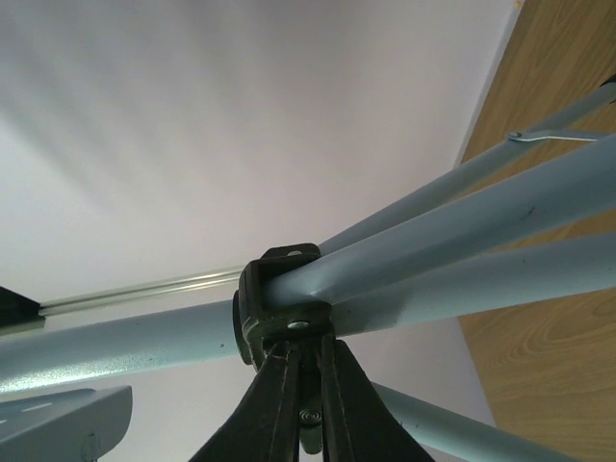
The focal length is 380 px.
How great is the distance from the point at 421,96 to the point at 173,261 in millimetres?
587

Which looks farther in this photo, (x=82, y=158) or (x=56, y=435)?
(x=82, y=158)

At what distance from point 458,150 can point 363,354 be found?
17.82 inches

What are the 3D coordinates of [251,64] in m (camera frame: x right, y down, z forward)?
(-0.066, -0.191, 0.428)

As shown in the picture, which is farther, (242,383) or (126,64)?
(242,383)

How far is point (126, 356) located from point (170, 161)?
47.4 cm

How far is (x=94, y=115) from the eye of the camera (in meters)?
0.454

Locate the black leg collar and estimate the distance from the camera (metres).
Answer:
(252, 313), 0.095 metres

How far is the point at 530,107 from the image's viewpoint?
404mm

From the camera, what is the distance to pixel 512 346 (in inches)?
21.59

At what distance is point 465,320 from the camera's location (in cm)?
72.0

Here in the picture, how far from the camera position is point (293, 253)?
0.108 metres

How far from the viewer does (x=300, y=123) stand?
1.708 ft

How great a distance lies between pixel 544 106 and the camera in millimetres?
383

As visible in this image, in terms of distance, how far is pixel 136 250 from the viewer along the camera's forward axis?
0.745 meters

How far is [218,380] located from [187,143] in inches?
20.00

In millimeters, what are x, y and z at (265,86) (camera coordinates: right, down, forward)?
(-54, -178, 457)

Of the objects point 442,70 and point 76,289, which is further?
point 76,289
